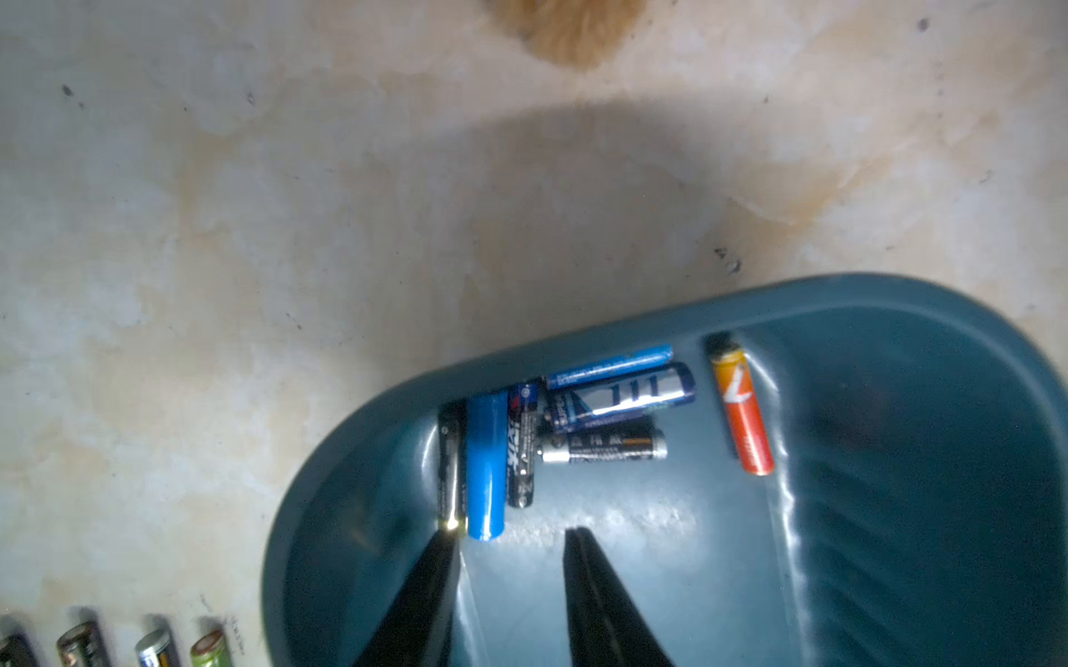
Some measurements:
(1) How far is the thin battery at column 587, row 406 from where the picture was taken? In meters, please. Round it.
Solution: 0.12
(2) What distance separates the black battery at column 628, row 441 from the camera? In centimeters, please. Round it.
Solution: 13
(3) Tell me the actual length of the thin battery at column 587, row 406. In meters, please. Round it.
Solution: 0.05
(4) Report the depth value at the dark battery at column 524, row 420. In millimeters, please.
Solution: 122
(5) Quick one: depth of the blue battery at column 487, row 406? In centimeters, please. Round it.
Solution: 12
